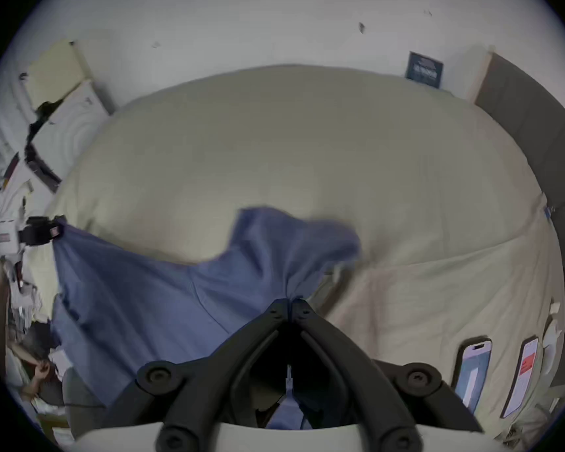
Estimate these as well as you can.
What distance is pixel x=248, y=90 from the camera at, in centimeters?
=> It's 47.6 cm away.
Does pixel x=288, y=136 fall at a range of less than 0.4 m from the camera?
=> yes
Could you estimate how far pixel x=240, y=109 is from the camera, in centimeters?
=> Close to 40.4 cm.
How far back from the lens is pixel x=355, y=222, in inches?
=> The camera is 9.0 in from pixel x=355, y=222.
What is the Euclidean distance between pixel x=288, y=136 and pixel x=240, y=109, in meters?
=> That's roughly 0.189 m.
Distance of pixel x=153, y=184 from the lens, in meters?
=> It's about 0.315 m away.
